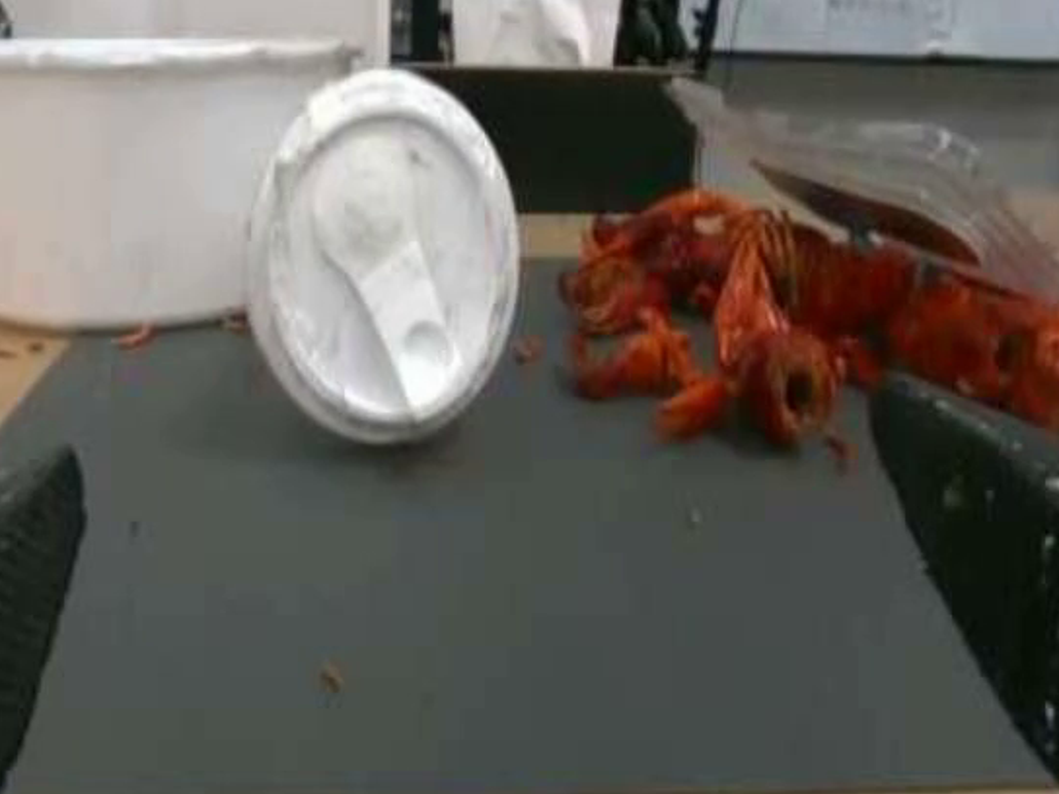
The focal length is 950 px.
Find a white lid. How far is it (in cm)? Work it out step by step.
Position in the image: (382, 230)
Edges: (248, 255), (518, 255)
Apparent size = 518 − 248 = 270 px
Physical size ≈ 8.3 cm
Depth = focal length × physical size / apparent size = 950 × 8.3 / 270 = 29.2 cm
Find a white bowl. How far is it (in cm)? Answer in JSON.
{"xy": [96, 168], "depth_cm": 37.9}
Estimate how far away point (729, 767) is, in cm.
17.9
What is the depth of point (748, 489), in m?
0.29
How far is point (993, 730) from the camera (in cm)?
18.9
